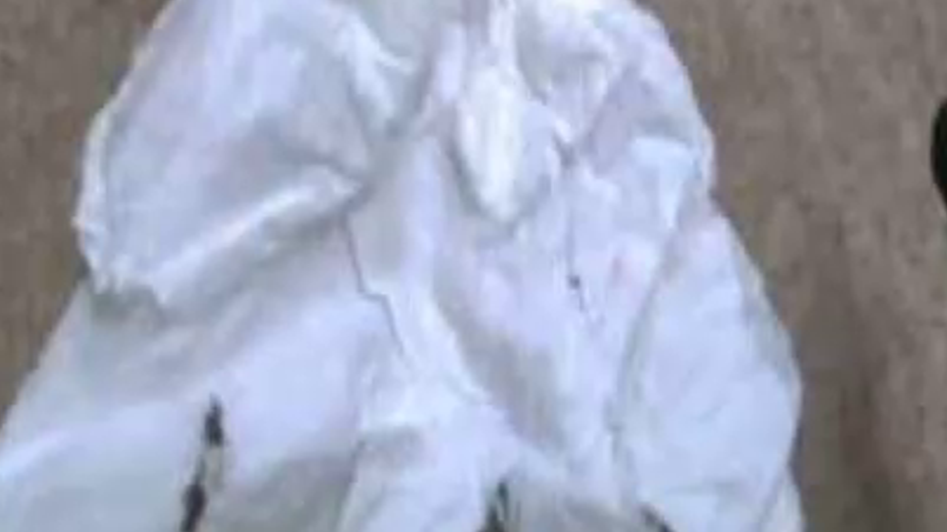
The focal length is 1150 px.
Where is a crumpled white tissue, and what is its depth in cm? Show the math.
Position in the image: (401, 269)
Edge pixels: (81, 163), (795, 357)
Span in the image = √((795 − 81)² + (357 − 163)²) = 740 px
Actual span ≈ 7.3 cm
Distance from the camera = focal length × actual span / span in the image = 1150 × 7.3 / 740 = 11.3 cm
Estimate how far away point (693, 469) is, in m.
0.12
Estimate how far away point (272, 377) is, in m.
0.11
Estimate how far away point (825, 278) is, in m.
0.13
